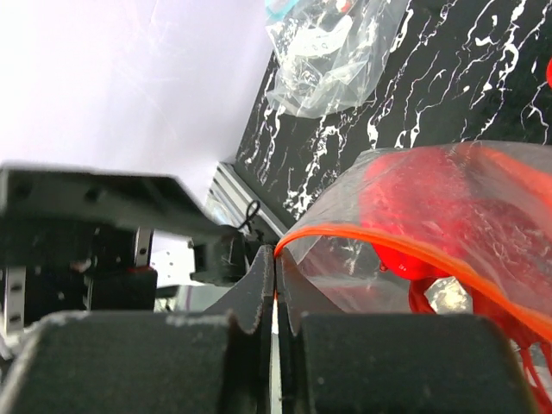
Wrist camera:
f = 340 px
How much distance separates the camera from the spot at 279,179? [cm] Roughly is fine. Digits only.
60
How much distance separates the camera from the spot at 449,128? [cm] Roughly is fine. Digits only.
36
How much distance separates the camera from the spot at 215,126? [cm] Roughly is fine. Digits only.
74
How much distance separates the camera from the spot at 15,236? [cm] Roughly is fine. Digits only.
18
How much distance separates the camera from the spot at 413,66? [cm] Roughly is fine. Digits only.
41
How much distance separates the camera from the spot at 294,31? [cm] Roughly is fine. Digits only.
52
